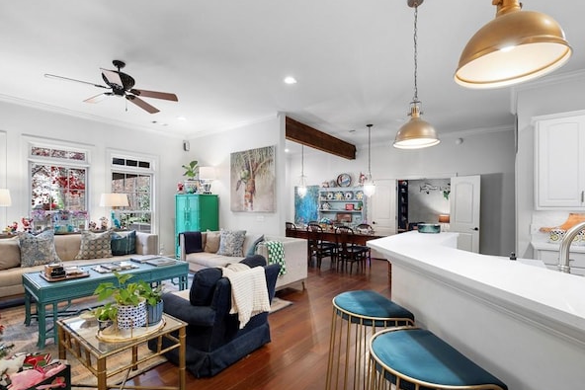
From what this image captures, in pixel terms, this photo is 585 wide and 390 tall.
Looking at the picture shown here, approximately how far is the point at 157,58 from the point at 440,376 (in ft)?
12.2

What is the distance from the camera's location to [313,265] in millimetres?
6239

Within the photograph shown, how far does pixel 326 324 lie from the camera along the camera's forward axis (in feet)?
10.3

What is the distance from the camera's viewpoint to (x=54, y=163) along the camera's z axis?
507 centimetres

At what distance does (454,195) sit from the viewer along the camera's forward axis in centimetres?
590

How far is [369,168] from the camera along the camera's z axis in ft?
24.1

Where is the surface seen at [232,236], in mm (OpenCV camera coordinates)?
(-1009, 706, 4816)

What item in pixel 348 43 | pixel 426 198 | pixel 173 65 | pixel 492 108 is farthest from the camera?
pixel 426 198

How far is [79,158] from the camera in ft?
17.7

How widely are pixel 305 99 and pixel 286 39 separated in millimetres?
1561

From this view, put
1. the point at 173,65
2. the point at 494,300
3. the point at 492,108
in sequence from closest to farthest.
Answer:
the point at 494,300 → the point at 173,65 → the point at 492,108

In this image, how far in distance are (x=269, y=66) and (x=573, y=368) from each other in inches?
135

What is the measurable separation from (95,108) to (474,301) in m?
5.94

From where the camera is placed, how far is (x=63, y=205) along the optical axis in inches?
204

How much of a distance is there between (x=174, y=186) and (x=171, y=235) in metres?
1.15

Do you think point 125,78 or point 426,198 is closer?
point 125,78

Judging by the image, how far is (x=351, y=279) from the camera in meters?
4.95

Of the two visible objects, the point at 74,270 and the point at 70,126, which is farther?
the point at 70,126

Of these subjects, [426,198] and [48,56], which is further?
[426,198]

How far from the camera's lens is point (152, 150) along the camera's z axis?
6.34 metres

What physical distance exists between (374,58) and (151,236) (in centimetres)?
439

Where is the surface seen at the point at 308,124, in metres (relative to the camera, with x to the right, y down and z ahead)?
(0.34, -1.43, 5.78)

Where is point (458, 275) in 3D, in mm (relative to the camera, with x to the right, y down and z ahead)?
(647, 316, 1079)
